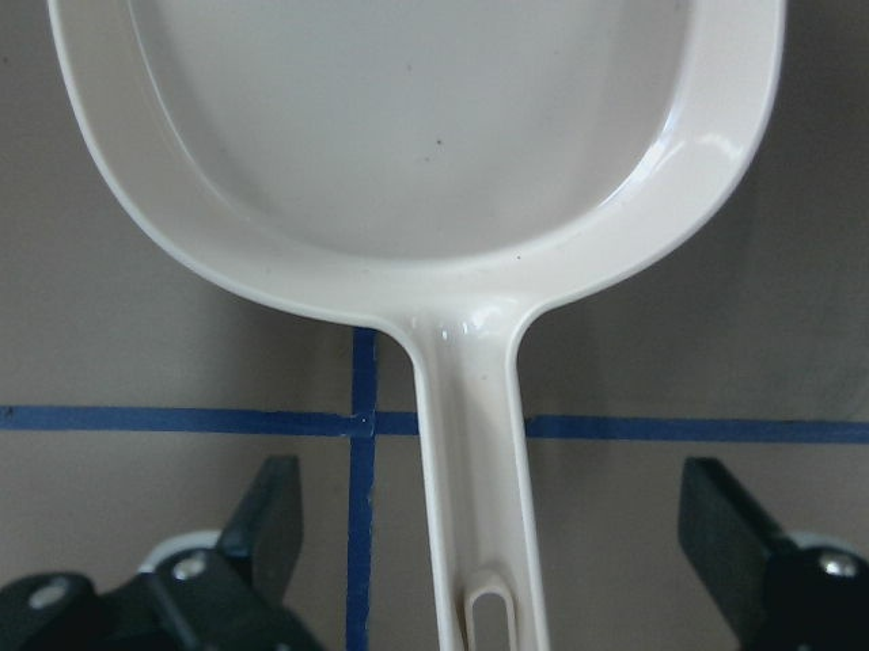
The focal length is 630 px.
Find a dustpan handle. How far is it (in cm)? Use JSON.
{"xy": [471, 433], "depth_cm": 19.3}
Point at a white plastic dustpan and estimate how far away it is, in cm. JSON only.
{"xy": [429, 172], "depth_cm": 24.1}
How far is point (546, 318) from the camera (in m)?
0.257
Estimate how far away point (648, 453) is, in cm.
26.4
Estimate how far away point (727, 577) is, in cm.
12.0
